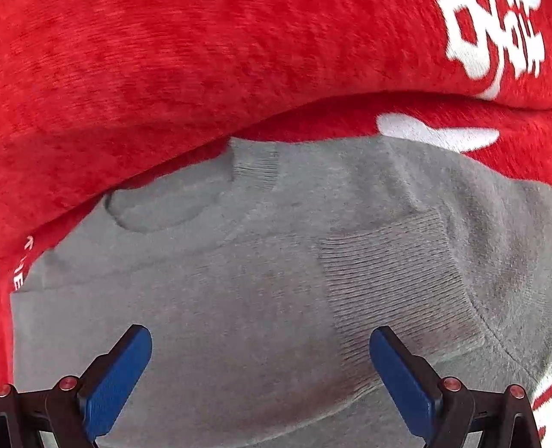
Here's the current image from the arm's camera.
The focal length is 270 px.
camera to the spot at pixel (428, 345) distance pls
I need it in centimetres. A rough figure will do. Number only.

10

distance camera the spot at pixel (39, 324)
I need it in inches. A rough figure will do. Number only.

6

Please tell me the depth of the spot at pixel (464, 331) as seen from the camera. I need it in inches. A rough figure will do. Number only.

4

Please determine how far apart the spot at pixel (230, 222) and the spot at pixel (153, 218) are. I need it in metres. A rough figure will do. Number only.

0.06

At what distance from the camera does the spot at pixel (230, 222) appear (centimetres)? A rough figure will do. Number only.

16

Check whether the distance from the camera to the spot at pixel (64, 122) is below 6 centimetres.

No

